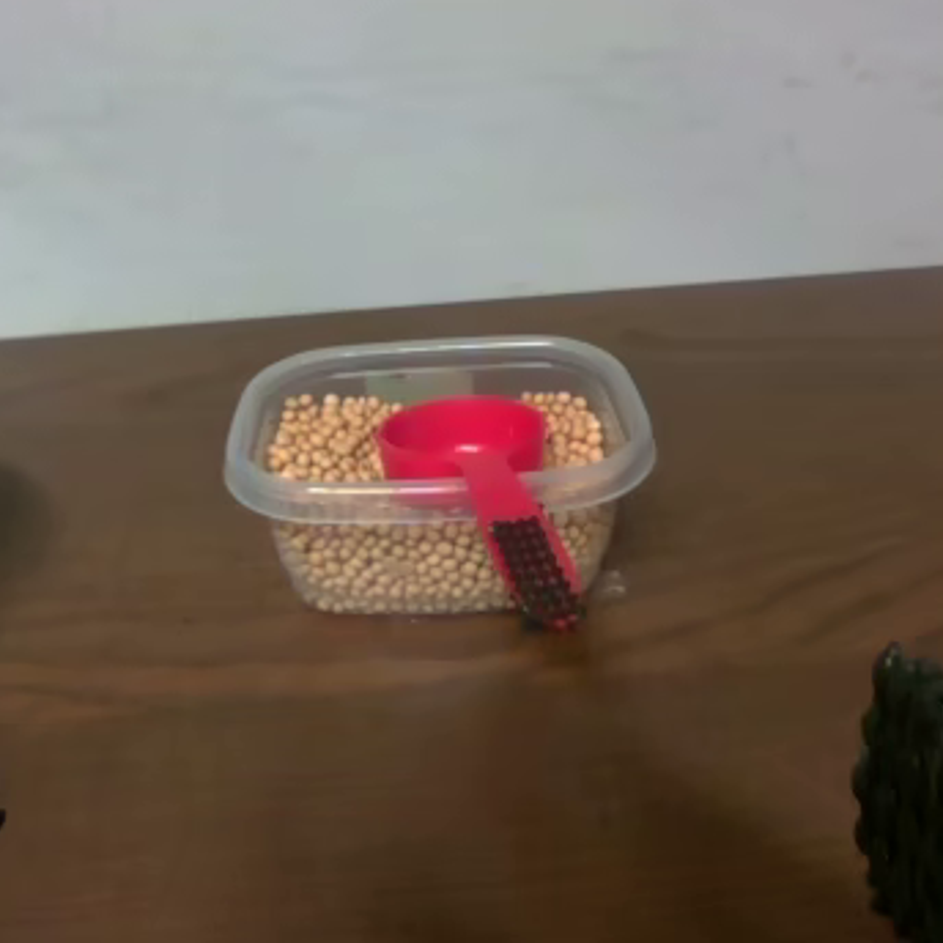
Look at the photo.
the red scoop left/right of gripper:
Right.
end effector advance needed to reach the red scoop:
226 mm.
